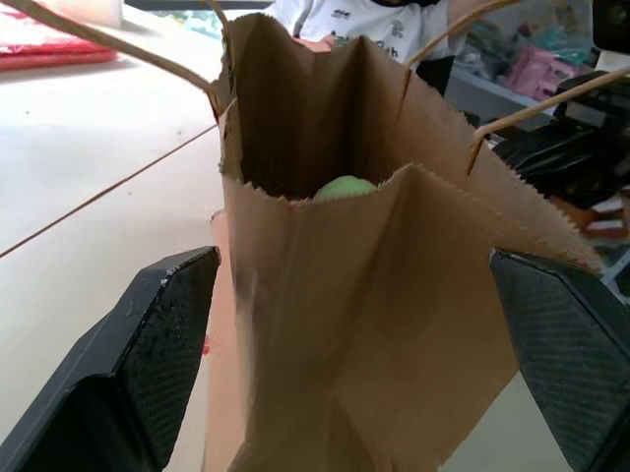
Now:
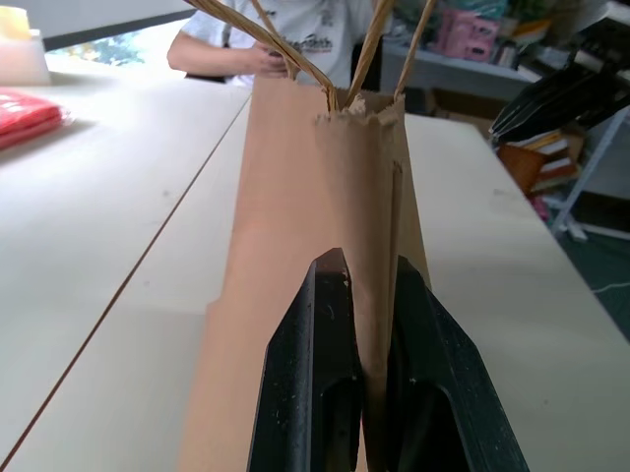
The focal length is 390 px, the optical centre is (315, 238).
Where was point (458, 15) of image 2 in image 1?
[536, 53]
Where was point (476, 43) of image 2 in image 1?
[549, 85]
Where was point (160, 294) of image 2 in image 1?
[134, 204]
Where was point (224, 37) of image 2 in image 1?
[297, 28]
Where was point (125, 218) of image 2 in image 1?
[134, 142]
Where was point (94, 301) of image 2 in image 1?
[74, 193]
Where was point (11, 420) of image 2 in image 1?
out of view
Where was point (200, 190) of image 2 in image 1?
[212, 138]
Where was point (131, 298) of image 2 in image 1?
[107, 199]
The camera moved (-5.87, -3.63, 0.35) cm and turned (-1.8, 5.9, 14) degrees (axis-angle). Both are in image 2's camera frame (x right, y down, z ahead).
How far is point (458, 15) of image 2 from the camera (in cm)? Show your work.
Same point in image 1: (536, 53)
Lens distortion: small
Corrected for the turn = (536, 53) rotated by (1.8, -5.9, -14) degrees = (439, 4)
Shift in x = 439 - 458 = -19 px
Pixels from centre = 439 - 315 = 124 px
Depth = (focal length × move right - pixels from centre × move ahead) / shift = (390 × (-5.87) - 124 × 0.35) / (-19) = (-2289.3 - 43.4) / (-19) = -2332.7 / (-19) = 122.8 cm
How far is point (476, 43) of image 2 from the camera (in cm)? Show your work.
Same point in image 1: (549, 85)
Lens distortion: small
Corrected for the turn = (549, 85) rotated by (1.8, -5.9, -14) degrees = (458, 33)
Shift in x = 458 - 476 = -18 px
Pixels from centre = 458 - 315 = 143 px
Depth = (focal length × move right - pixels from centre × move ahead) / shift = (390 × (-5.87) - 143 × 0.35) / (-18) = (-2289.3 - 50.05) / (-18) = -2339.35 / (-18) = 130.0 cm
